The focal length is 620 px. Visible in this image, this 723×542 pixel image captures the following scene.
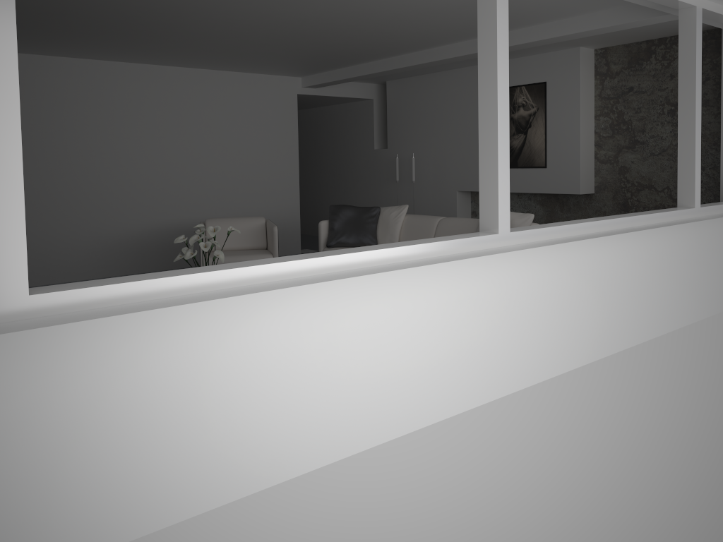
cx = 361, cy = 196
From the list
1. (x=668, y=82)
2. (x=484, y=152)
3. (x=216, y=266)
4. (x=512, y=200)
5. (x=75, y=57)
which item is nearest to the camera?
(x=216, y=266)

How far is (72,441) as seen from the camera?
196 centimetres

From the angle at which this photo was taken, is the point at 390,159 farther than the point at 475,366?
Yes

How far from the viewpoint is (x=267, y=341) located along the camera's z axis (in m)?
2.40

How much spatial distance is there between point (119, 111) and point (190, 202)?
1.38 metres

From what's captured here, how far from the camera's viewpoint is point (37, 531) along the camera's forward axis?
6.25 ft

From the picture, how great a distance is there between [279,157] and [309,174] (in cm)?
252

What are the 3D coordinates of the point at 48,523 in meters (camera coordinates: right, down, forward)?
(-0.97, 1.01, 1.93)

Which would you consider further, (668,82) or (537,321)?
(668,82)

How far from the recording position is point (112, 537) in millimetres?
2051

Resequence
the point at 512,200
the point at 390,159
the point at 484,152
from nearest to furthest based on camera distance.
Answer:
the point at 484,152
the point at 512,200
the point at 390,159

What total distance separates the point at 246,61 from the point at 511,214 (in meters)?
3.72

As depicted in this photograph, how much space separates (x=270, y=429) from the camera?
2.42 metres

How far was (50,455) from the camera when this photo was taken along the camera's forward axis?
1.92 metres

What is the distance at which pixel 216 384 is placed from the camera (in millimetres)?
2268

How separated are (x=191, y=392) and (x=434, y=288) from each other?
1240 mm

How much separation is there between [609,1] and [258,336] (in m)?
4.03

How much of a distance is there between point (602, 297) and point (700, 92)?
145 centimetres

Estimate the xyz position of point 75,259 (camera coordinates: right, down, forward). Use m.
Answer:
(-3.22, 0.71, 6.99)

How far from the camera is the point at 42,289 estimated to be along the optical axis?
166 centimetres

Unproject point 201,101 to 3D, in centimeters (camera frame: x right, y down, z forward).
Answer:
(-203, -120, 788)

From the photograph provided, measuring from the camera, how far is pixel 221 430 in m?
2.29

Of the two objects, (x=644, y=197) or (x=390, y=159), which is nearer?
(x=644, y=197)
